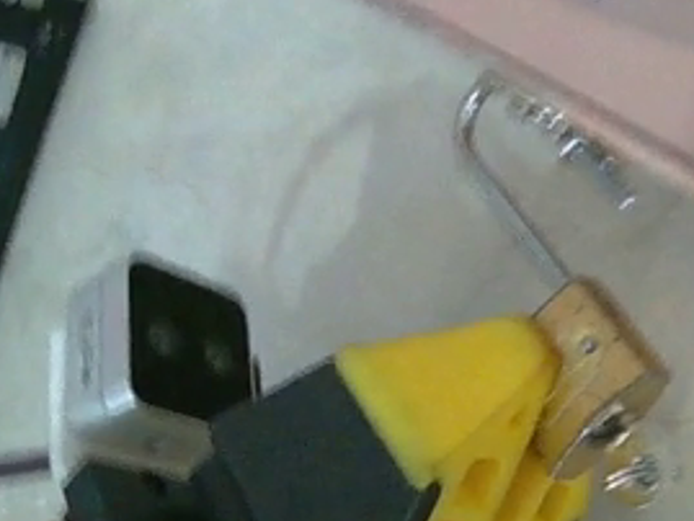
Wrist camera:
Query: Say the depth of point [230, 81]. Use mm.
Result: about 390 mm
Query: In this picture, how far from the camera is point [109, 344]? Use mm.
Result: about 240 mm
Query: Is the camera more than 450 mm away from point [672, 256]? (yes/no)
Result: no
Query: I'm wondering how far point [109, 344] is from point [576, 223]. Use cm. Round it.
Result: about 12 cm
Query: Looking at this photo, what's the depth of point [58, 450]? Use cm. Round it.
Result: about 24 cm
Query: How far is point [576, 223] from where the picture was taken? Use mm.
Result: about 262 mm
